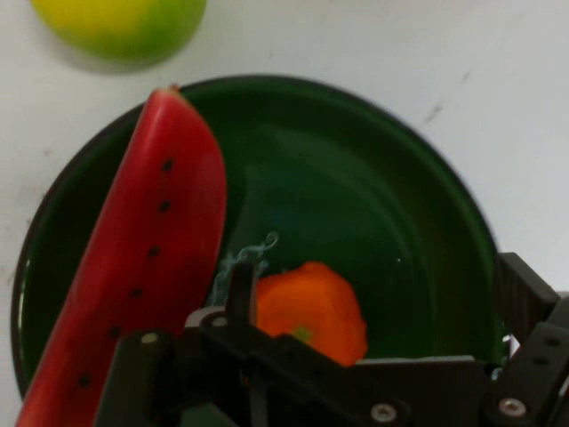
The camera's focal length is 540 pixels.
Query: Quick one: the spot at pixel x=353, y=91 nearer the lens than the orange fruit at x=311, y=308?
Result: No
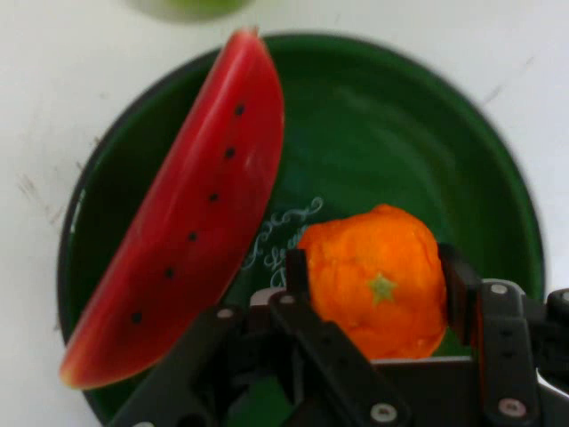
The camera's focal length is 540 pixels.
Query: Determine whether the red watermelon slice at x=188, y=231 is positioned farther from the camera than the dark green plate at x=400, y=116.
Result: No
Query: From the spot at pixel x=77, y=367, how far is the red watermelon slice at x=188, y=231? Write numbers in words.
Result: Six centimetres
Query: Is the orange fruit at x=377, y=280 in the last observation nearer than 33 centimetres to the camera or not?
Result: Yes
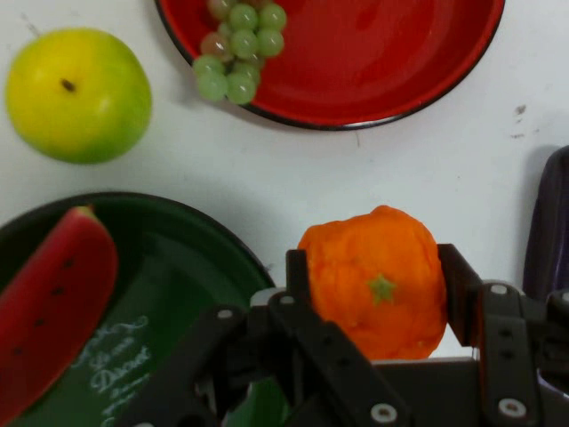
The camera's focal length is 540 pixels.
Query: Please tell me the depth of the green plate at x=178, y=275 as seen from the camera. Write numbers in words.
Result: Thirty-four centimetres
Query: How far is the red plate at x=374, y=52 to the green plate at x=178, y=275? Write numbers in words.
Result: Twenty centimetres
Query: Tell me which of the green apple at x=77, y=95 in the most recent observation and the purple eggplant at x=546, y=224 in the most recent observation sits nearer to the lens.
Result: The green apple
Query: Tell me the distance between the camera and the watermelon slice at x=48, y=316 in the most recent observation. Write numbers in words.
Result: Twenty-nine centimetres
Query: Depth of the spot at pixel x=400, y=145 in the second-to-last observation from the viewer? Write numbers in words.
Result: Twenty-six centimetres
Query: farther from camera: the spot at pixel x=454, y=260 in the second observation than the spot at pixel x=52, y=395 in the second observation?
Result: No
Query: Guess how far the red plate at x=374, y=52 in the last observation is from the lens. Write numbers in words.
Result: Thirty-eight centimetres
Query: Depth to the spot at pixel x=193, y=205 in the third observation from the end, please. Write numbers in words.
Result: Twenty-two centimetres
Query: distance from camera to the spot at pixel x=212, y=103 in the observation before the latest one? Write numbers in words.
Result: Twenty centimetres
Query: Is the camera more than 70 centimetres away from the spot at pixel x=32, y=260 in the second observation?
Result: No
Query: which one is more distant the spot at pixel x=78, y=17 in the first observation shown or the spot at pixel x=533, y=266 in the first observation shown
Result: The spot at pixel x=533, y=266 in the first observation shown
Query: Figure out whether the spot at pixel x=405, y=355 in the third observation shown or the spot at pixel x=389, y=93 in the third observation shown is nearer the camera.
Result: The spot at pixel x=405, y=355 in the third observation shown
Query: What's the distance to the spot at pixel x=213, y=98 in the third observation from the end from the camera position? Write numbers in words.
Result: Twenty-five centimetres
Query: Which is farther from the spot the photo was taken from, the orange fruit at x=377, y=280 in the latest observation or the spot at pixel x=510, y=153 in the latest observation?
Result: The spot at pixel x=510, y=153 in the latest observation
